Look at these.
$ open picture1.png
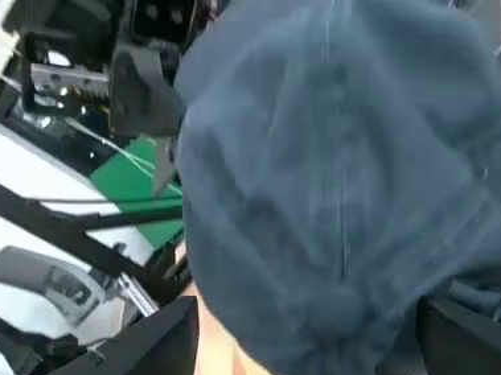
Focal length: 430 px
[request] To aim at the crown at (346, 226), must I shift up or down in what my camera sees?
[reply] up
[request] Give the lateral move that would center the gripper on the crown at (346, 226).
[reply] 0.8 centimetres right
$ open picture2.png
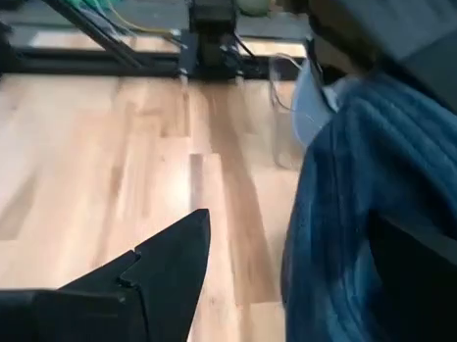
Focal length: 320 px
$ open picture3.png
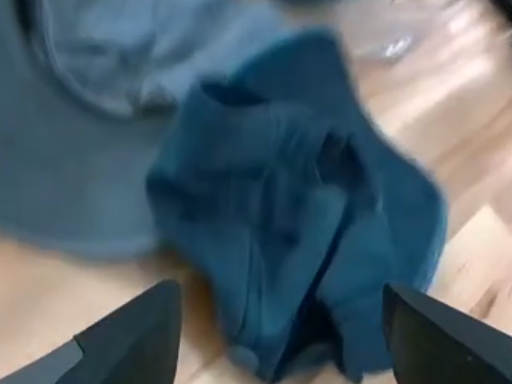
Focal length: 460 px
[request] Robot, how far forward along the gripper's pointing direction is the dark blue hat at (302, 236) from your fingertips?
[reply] approx. 14.7 centimetres
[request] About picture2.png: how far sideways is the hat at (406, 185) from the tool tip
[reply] 3.5 centimetres right
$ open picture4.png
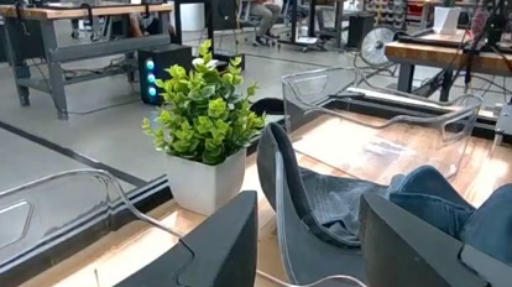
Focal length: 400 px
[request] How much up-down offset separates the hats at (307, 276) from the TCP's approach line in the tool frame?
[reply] 16.1 centimetres down
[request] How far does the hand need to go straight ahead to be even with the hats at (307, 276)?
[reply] approx. 17.7 centimetres
